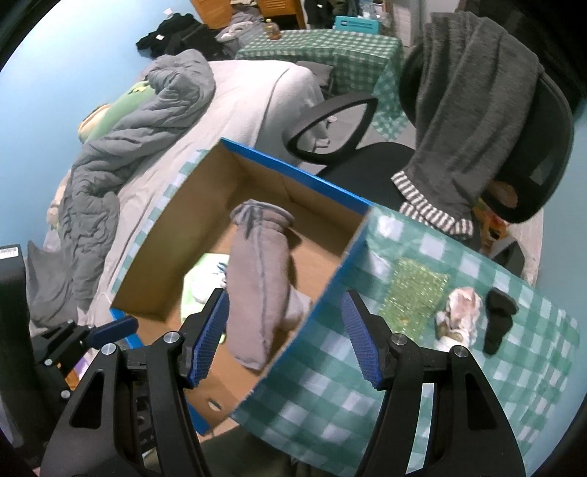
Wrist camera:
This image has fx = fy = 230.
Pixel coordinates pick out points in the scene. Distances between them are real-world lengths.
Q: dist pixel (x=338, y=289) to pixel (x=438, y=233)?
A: They're about 16.8 centimetres apart.
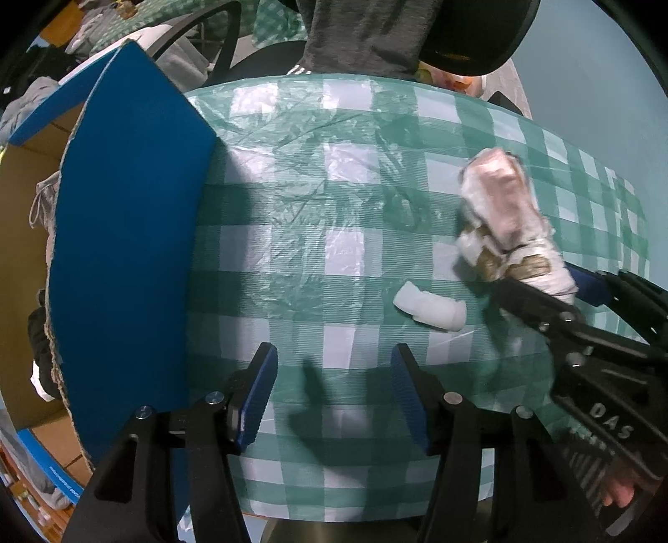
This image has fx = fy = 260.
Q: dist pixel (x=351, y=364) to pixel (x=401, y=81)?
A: They're about 21.2 centimetres apart.
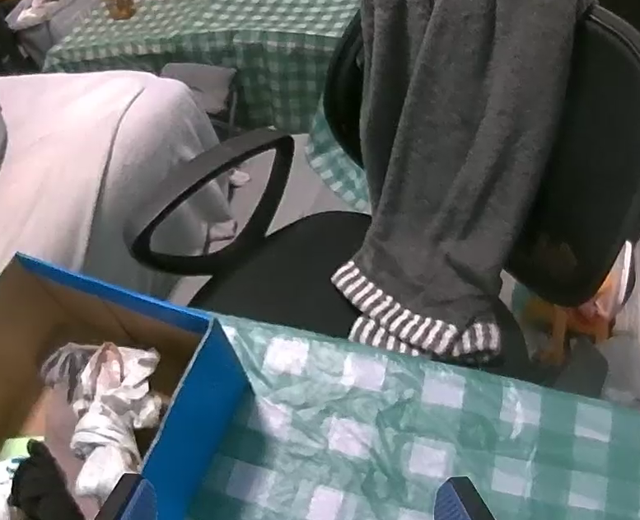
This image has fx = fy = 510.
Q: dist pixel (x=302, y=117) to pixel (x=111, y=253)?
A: They're about 82.9 centimetres apart.
